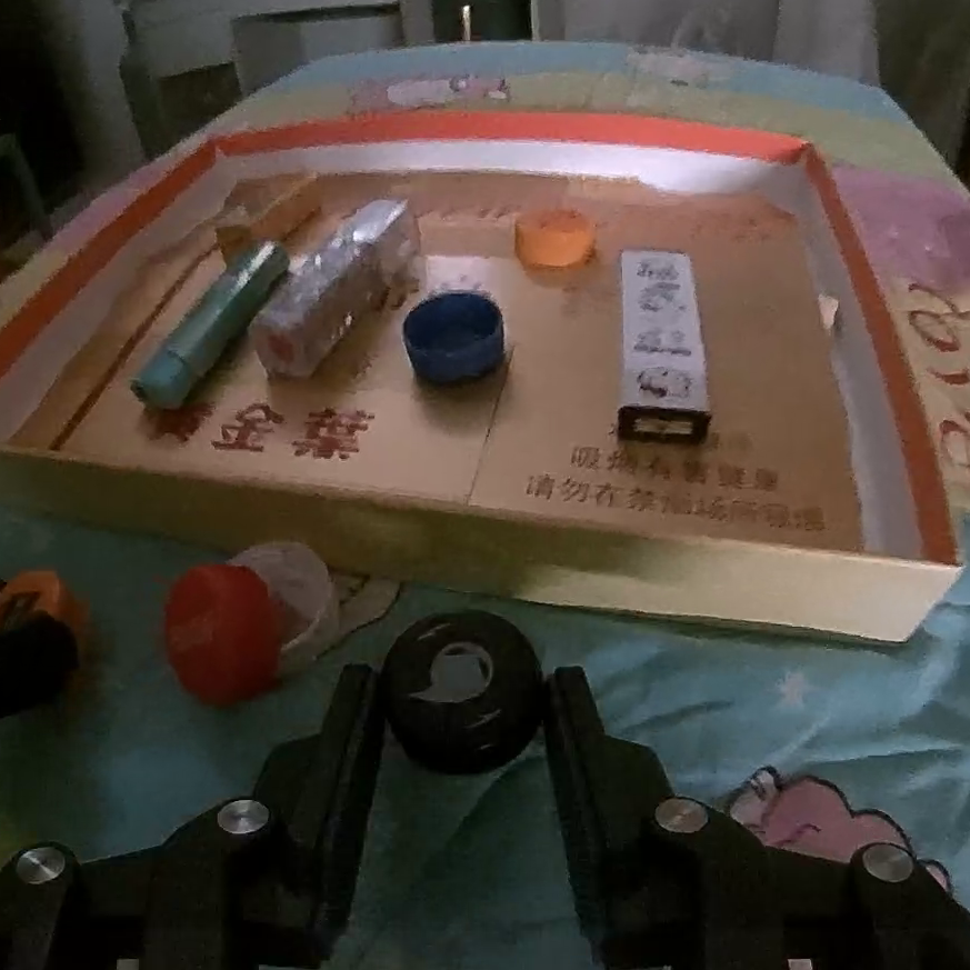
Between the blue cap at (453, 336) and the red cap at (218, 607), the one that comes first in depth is the red cap.
